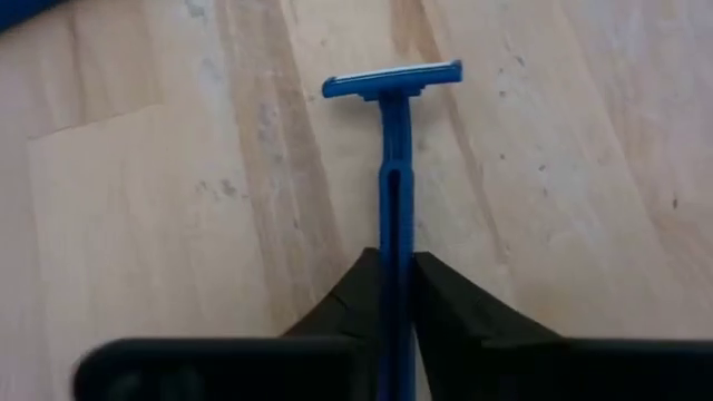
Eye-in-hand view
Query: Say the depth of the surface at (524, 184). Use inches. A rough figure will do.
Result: 3 in
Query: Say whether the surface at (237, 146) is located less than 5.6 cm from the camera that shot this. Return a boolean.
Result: false
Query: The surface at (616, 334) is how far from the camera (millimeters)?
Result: 79 mm
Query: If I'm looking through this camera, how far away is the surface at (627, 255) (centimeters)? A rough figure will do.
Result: 8 cm
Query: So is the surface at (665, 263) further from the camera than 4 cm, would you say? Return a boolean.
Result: true
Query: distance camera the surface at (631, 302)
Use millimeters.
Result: 81 mm
